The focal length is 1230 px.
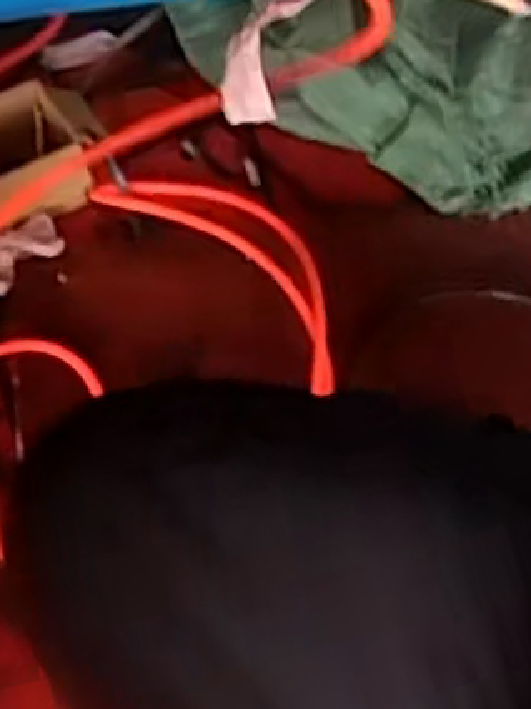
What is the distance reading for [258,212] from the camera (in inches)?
41.28

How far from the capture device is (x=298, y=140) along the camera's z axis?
1104 millimetres

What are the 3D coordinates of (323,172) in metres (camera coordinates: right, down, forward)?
(0.052, -0.163, 1.093)

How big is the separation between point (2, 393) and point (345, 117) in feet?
1.22

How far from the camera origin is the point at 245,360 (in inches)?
39.63

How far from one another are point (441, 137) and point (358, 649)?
662mm

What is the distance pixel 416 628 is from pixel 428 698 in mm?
23

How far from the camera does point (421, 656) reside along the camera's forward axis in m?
0.46

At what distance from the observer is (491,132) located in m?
1.04

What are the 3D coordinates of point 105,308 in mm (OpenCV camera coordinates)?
(-131, -38, 1016)

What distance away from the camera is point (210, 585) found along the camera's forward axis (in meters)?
0.46

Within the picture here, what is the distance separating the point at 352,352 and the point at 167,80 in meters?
0.36

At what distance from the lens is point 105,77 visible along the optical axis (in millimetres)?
1125

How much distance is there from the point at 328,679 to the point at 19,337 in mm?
601

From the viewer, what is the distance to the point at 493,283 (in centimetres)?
101.8

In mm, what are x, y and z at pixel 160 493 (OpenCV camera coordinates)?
(-39, 51, 469)

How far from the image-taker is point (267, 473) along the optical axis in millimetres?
479
